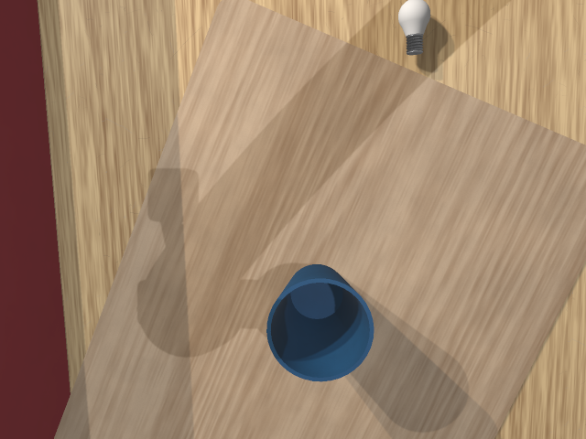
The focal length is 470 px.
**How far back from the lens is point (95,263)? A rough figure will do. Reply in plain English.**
0.43 m or so.

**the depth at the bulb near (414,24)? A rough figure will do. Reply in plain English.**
Depth: 0.38 m.

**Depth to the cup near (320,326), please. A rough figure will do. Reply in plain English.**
0.41 m or so.

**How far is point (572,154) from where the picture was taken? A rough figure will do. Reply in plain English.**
Estimated at 0.41 m.

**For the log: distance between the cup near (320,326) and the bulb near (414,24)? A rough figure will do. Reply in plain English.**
~0.26 m

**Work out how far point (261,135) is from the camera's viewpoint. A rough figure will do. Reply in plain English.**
Approximately 0.41 m.

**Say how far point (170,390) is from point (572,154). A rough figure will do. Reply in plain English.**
Around 0.42 m, point to point.

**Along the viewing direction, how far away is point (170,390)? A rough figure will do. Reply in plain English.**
Around 0.44 m.

